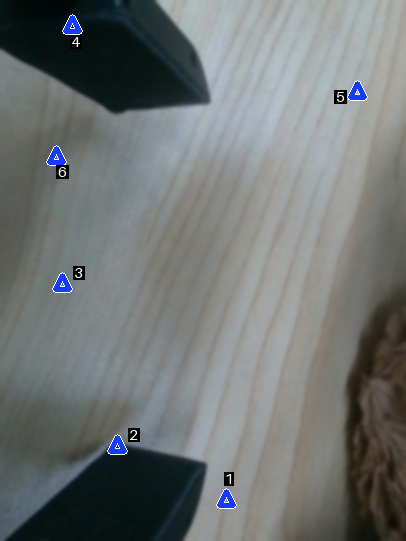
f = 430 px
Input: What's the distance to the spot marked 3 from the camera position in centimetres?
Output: About 10.3 cm.
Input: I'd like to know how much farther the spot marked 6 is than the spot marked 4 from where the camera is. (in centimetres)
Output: About 4.4 cm.
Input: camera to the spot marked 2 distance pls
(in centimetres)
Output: About 11.1 cm.
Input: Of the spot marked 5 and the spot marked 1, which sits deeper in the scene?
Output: The spot marked 5.
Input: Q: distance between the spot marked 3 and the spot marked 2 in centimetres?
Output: About 4.3 cm.
